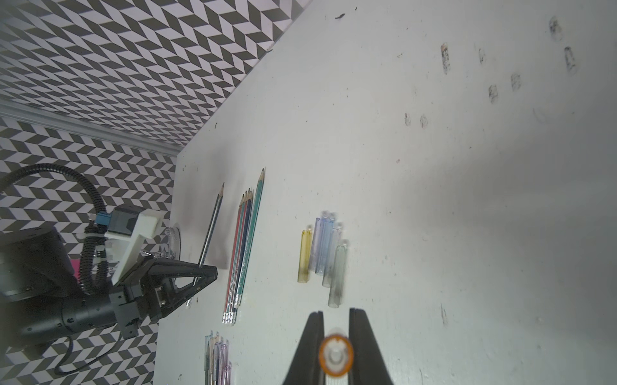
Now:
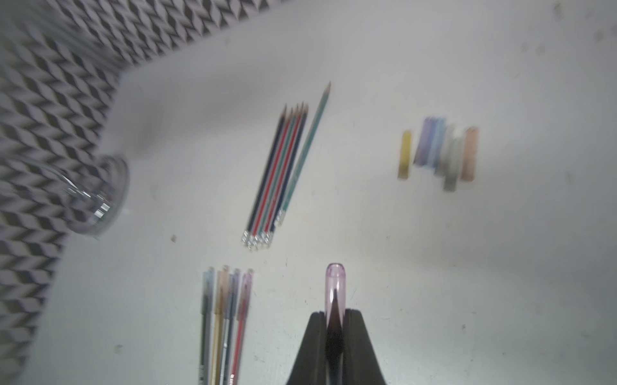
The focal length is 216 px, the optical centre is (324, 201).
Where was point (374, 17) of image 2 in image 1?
[293, 90]
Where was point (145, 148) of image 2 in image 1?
[186, 220]
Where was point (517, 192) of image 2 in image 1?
[385, 325]
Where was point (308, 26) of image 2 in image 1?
[255, 105]
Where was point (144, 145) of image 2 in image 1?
[186, 217]
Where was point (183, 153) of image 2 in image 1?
[200, 227]
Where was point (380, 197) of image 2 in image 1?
[290, 298]
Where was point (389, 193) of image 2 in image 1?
[295, 296]
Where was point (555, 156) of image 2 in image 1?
[423, 286]
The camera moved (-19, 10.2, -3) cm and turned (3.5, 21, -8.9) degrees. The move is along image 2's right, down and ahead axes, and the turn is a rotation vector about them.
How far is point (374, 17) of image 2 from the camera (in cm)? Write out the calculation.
In image 1: (293, 90)
Lens distortion: small, but non-square pixels can throw off triangulation
Depth by eye ≈ 29.4 cm
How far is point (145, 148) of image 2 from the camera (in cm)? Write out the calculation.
In image 1: (186, 220)
Lens distortion: small
Without the rotation = (186, 220) rotated by (-3.5, -21, 8.9) degrees = (27, 205)
Shift in x = 27 − 145 = -118 px
Pixels from centre = 27 − 324 = -297 px
Depth = (focal length × move right − pixels from centre × move ahead) ÷ shift = (216 × (-19) − (-297) × (-3)) ÷ (-118) = (-4104 − 891) ÷ (-118) = -4995 ÷ (-118) = 42.3 cm
